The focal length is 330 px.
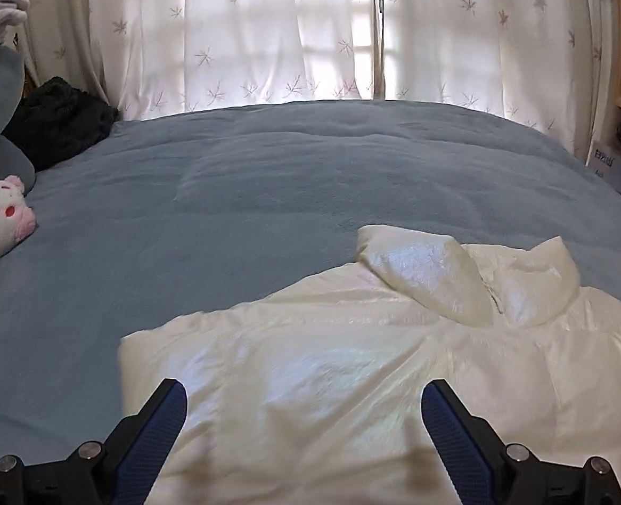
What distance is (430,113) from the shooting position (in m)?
0.802

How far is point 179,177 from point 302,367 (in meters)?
0.412

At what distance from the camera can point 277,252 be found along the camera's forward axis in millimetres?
332

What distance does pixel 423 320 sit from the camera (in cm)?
20.3

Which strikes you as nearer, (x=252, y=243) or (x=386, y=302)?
(x=386, y=302)

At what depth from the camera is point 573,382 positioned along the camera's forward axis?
16.0cm

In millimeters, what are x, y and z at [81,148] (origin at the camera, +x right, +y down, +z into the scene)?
(-668, -336, 780)

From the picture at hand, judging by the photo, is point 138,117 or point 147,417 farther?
point 138,117

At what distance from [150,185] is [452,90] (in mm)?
938

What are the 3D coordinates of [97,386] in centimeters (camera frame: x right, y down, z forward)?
(-17.8, 10.6, 21.6)

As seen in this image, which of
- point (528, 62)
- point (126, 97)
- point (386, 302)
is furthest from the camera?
point (126, 97)

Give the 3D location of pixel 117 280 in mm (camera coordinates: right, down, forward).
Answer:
(-206, 25, 311)

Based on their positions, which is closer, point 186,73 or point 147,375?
point 147,375

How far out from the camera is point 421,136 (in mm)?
618

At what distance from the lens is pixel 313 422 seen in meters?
0.151

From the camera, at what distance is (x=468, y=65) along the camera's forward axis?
2.797 ft

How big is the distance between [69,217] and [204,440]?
1.484ft

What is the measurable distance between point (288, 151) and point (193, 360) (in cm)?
42.5

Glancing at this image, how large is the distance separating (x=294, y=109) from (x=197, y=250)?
61.0 cm

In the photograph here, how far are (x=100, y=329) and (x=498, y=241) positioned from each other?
423 millimetres

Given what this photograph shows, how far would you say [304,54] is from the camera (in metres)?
0.909

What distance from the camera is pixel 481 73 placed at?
33.81 inches

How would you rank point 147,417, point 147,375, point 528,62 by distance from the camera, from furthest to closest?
point 528,62 > point 147,375 > point 147,417
